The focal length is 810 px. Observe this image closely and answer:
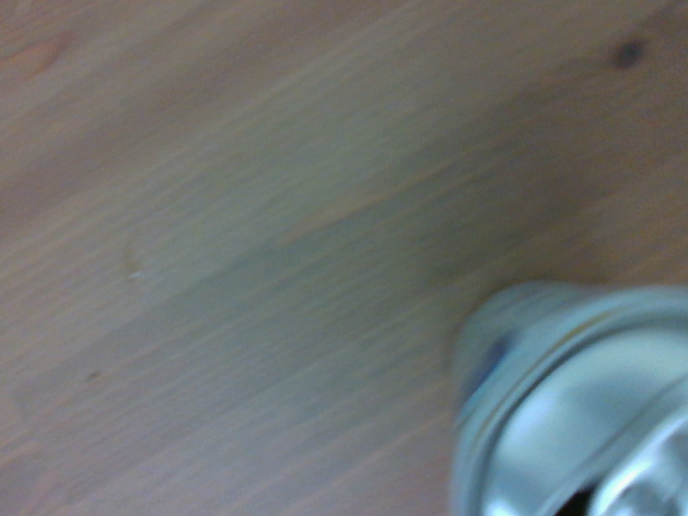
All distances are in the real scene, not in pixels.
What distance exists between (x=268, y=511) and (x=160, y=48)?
15.2 cm

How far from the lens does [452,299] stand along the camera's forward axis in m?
0.253

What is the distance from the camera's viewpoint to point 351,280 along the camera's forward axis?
25.6 cm

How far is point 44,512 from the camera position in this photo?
267 mm

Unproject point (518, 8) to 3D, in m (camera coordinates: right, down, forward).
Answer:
(0.053, -0.076, 0.248)

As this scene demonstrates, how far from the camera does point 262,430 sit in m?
0.260

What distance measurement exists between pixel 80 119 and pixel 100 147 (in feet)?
0.037

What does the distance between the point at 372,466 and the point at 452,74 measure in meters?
0.126

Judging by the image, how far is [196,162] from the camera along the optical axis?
0.259 meters

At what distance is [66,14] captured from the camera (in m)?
0.260

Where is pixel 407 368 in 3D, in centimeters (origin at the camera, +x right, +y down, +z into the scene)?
(2.0, 3.5, 25.5)

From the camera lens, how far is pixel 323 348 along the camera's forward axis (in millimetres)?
257

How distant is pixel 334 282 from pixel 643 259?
9.4 centimetres

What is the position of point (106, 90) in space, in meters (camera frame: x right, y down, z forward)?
(-0.077, -0.054, 0.261)

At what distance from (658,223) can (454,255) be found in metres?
0.061

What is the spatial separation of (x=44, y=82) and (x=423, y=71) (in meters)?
0.122

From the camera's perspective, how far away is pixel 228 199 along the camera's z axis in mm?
258

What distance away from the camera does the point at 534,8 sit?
248 mm
